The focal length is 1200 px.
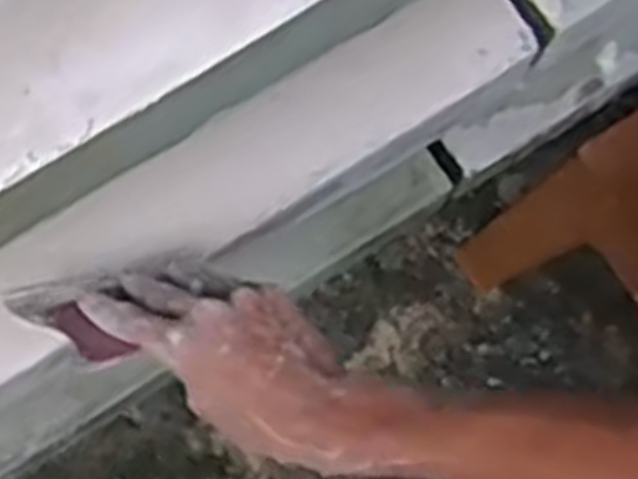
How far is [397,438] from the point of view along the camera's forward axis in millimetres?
577

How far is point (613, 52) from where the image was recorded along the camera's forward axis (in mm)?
1136

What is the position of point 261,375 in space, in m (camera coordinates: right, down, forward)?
(-0.030, 0.069, 0.607)

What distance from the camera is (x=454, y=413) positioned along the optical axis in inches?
22.38

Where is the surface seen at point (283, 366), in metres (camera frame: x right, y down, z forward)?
(-0.019, 0.065, 0.610)

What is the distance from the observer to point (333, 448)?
23.58 inches

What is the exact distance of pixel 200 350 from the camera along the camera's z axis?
0.61 m

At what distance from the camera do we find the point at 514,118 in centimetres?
112.2

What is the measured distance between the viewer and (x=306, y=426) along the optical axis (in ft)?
1.98

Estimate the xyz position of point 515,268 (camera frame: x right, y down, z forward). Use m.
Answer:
(0.234, 0.036, 1.471)

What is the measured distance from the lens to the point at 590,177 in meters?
1.17

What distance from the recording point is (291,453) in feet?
1.99
